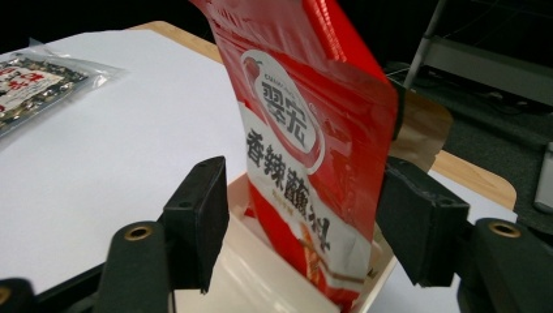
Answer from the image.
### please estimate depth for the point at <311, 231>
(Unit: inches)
Close to 6.8 inches.

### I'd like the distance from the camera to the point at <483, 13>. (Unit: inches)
Looks like 57.4 inches.

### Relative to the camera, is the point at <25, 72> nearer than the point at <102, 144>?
No

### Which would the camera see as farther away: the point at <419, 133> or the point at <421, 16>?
That would be the point at <421, 16>.

